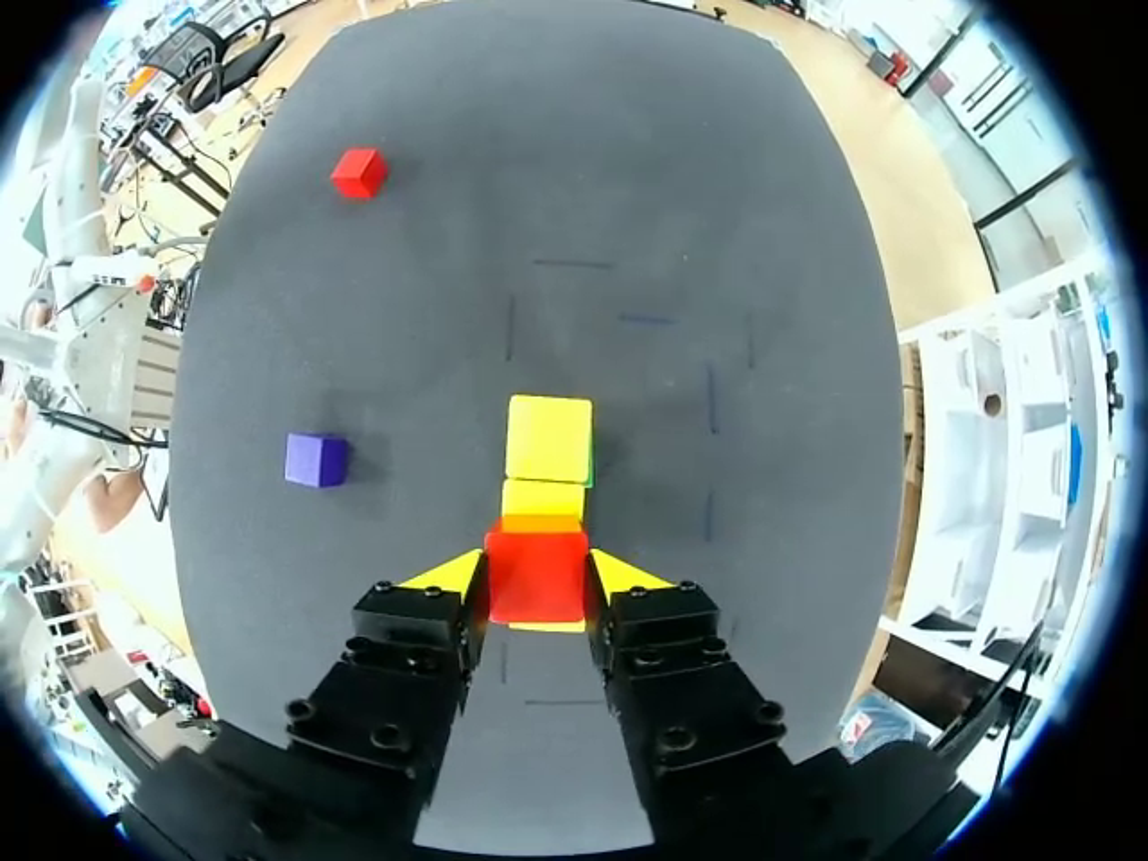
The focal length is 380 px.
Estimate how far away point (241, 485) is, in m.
0.221
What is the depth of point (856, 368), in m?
0.230
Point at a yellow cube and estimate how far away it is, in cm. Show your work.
Pixel: (547, 429)
Endpoints: (509, 436), (591, 442)
Size in the image = √((591 − 509)² + (442 − 436)²) = 82 px
Physical size ≈ 3.0 cm
Distance from the camera = focal length × physical size / size in the image = 380 × 3.0 / 82 = 13.9 cm
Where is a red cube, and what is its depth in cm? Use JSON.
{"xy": [361, 171], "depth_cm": 21.2}
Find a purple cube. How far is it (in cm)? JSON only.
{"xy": [316, 458], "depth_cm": 19.4}
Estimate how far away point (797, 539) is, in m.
0.220
